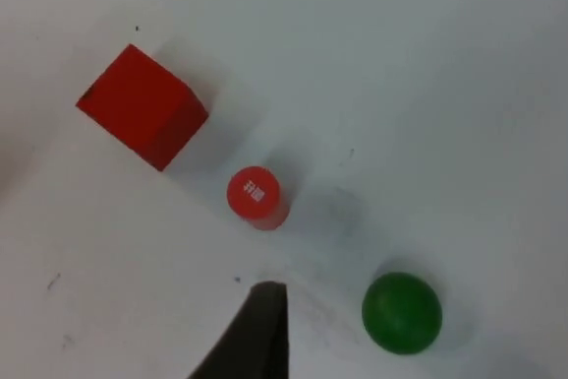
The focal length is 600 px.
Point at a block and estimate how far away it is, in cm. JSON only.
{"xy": [136, 100], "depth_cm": 34.2}
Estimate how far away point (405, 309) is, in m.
0.318
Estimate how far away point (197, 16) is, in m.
0.412
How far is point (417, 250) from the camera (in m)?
0.366
